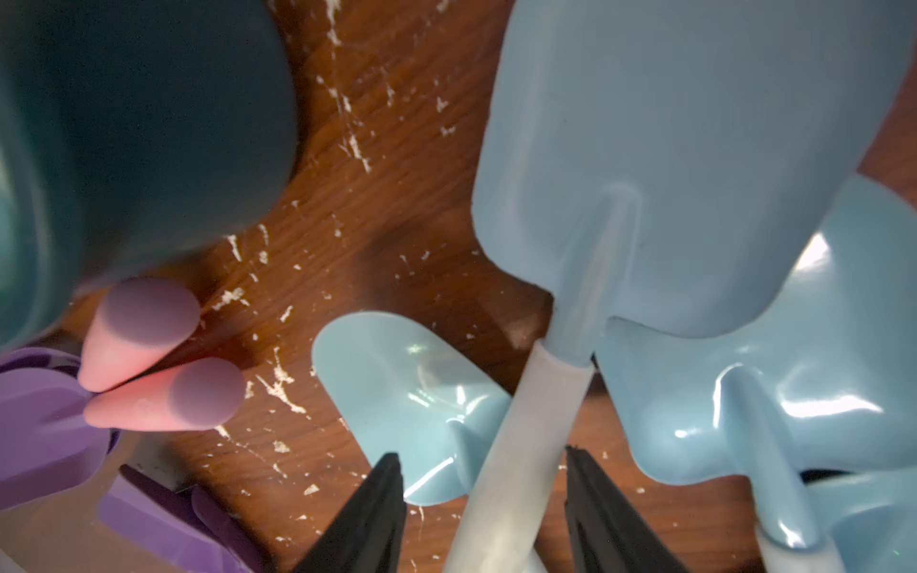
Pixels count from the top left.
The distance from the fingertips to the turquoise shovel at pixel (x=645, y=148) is 0.091m.
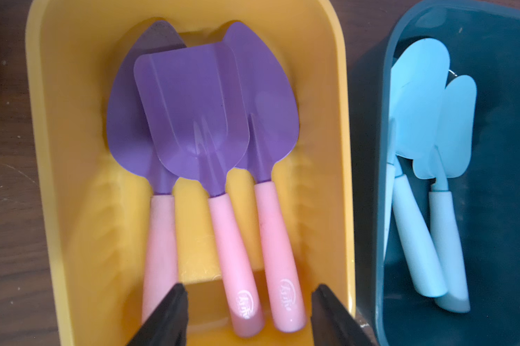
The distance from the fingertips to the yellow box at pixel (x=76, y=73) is 0.138m.
